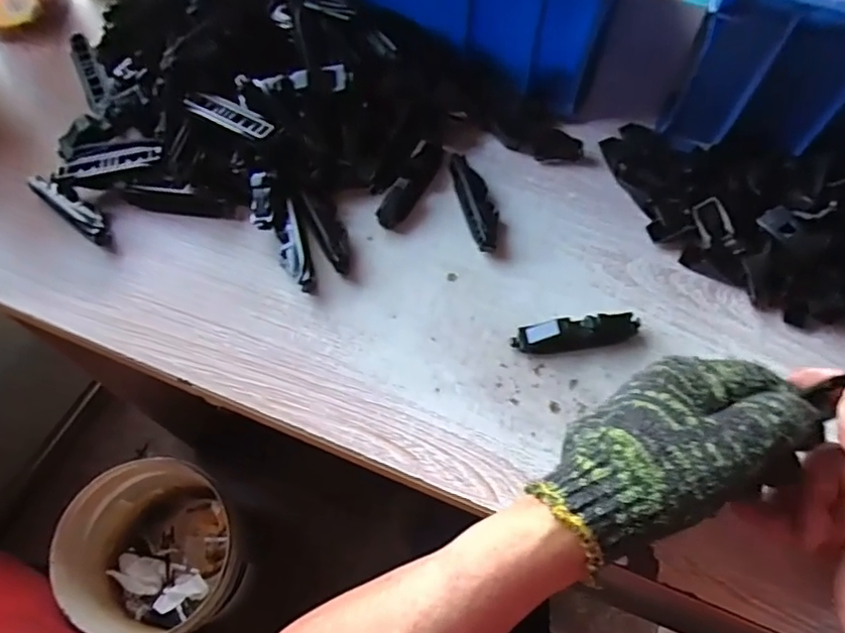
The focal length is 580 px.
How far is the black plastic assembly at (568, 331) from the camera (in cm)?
37.3
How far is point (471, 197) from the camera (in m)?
0.40
